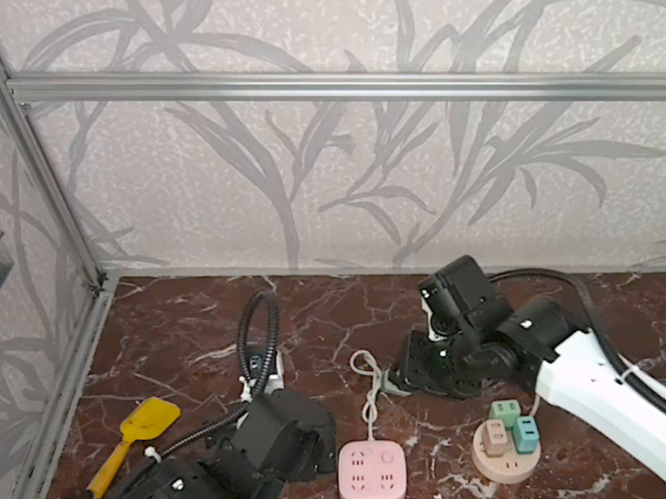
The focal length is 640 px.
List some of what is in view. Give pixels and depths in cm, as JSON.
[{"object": "aluminium frame", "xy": [24, 90], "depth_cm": 95.7}, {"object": "yellow toy shovel", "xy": [141, 422], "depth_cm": 101.5}]
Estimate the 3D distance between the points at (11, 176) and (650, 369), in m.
1.099
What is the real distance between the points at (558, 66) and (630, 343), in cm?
49.2
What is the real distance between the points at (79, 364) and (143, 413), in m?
0.196
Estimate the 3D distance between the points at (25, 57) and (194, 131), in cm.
25.5
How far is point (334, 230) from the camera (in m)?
1.212
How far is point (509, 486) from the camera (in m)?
0.955
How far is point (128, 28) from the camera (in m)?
0.914
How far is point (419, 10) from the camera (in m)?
0.908
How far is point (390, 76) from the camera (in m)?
0.975
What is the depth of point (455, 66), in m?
0.971
